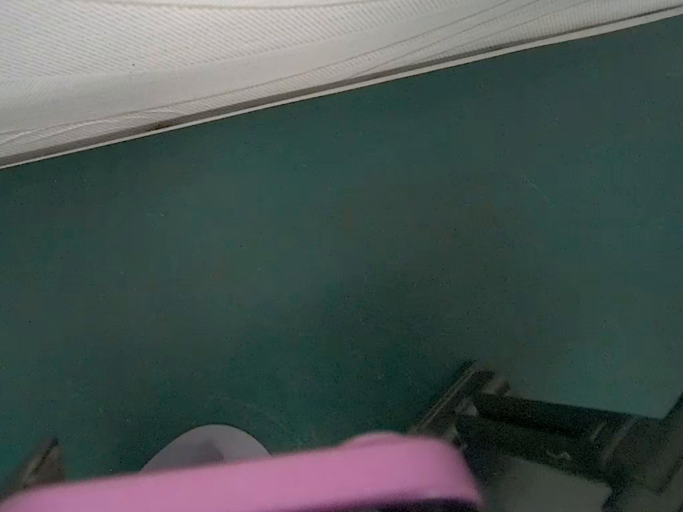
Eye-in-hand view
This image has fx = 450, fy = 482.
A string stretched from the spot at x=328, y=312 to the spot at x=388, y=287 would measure 3.9 centimeters.
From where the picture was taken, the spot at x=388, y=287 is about 27.4 centimeters away.
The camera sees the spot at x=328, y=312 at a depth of 25.9 centimeters.
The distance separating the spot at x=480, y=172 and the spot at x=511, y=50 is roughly 10.5 centimeters.
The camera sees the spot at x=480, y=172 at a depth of 31.7 centimeters.
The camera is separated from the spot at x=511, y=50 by 35.8 centimeters.
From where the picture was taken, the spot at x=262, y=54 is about 25.6 centimeters away.
